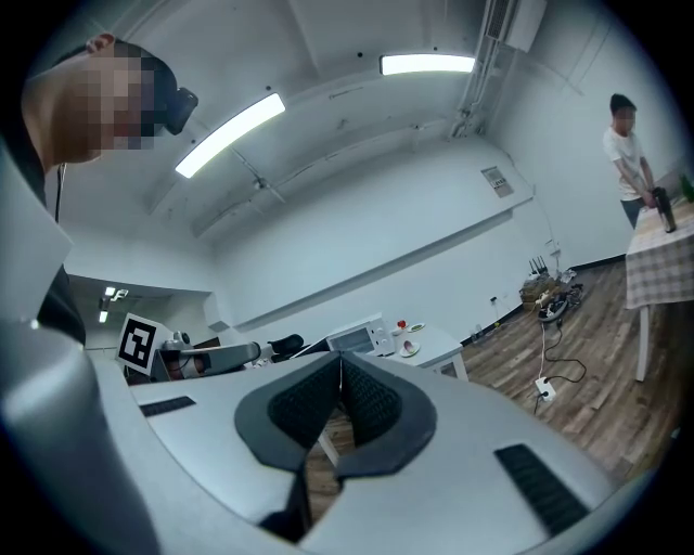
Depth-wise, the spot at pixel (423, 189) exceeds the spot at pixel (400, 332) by 2.5ft.
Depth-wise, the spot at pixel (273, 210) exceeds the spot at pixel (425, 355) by 5.7ft.
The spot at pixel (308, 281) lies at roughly 7.3ft from the camera.
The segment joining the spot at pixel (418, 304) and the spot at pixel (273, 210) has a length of 8.6ft.
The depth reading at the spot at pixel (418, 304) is 6.6ft.
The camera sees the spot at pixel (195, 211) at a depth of 6.7ft.
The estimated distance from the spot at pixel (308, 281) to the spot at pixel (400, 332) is 4.5ft.
